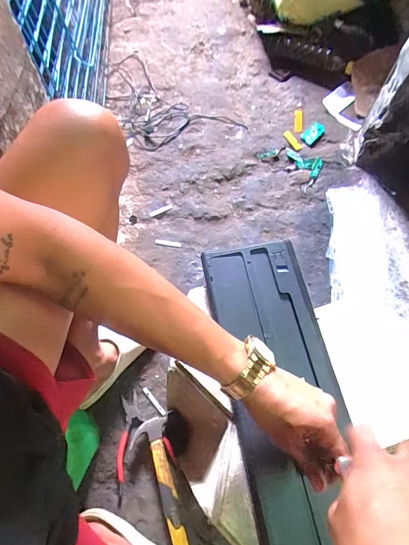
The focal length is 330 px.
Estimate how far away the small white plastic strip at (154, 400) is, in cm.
67.0
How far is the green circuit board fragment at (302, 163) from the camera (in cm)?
92.0
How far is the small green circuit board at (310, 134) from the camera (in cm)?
96.8
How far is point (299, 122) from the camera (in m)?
0.976
